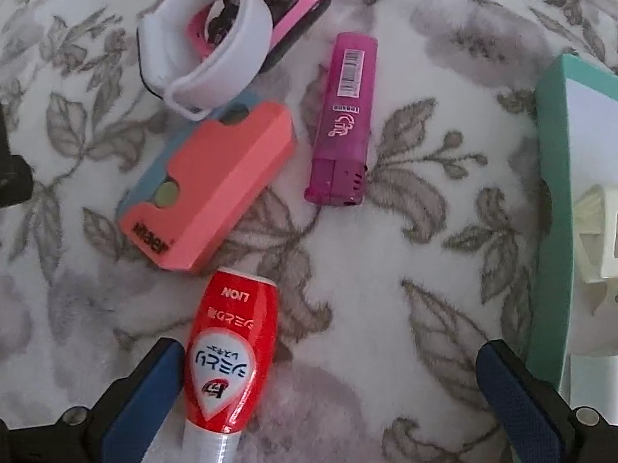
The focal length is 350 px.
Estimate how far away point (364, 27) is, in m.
0.150
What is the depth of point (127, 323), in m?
0.119
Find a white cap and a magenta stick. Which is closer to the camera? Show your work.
White cap: at (209, 454), depth ≈ 9.6 cm
Magenta stick: at (344, 132), depth ≈ 12.4 cm
Compare the depths: 9.6 < 12.4
Answer: white cap
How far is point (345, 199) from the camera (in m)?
0.122
